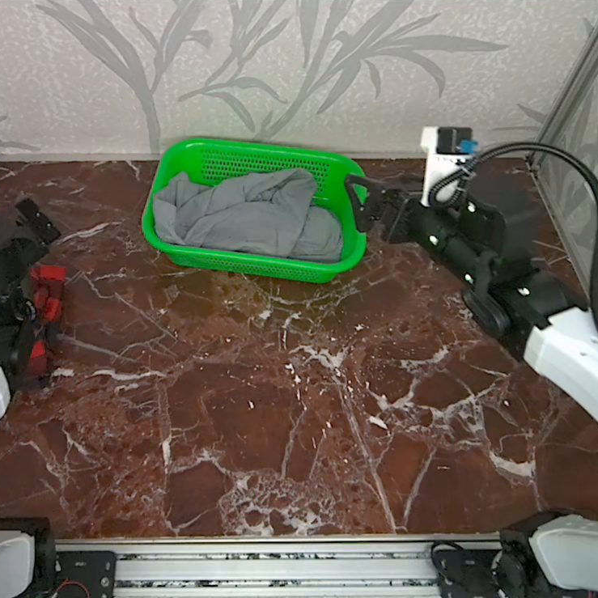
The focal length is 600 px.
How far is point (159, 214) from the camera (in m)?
1.019
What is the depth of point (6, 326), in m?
0.596
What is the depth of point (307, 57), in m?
1.113
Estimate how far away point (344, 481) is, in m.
0.840
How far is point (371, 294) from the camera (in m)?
1.047
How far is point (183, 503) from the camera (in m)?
0.827
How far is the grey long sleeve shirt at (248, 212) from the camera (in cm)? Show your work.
Physical size ≈ 15.3 cm
Opposite edges: (248, 171), (248, 253)
Size in pixels = 253 - 171 = 82 px
Distance from the camera = focal length × physical size / size in pixels = 600 × 15.3 / 82 = 112.0 cm
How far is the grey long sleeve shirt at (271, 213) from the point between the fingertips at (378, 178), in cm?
33.7
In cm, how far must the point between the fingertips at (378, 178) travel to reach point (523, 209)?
23.2
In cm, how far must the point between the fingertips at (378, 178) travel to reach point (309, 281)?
31.1
